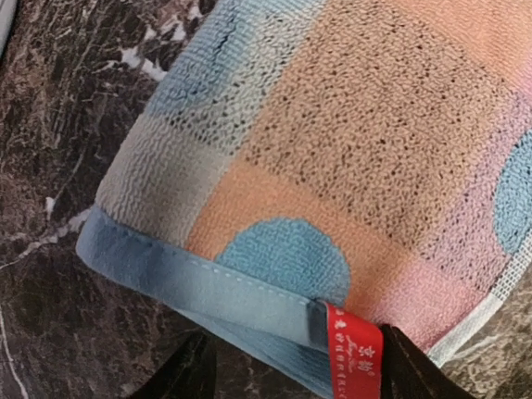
1. If every pixel's y were replaced by height minus y, which side would the towel at <365, 139> land on, left or right?
Right
2. In normalised coordinates running from -1 at the right edge to +1 at the left edge, is the towel at <365, 139>'s horizontal coordinate positive or negative?
Negative
